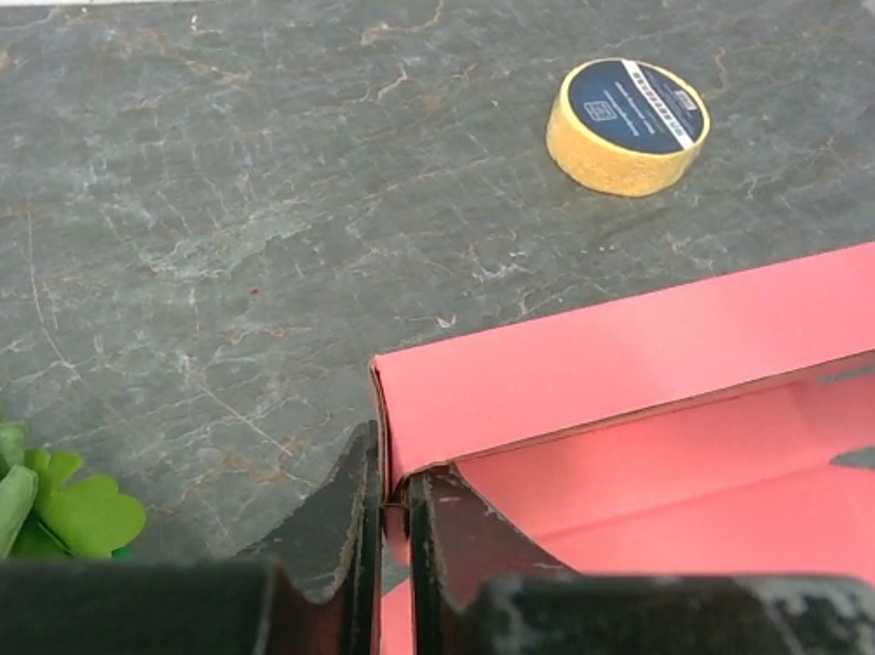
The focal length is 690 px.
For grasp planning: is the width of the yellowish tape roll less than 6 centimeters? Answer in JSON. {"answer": false}
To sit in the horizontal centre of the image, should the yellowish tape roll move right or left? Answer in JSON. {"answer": "left"}
